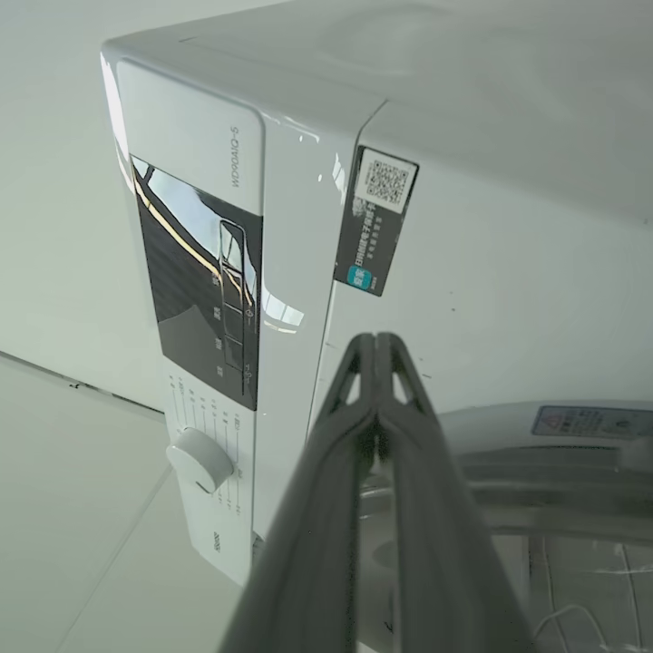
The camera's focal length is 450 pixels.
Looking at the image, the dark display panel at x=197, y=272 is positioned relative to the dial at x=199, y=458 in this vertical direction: up.
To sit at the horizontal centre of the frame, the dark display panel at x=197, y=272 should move right.
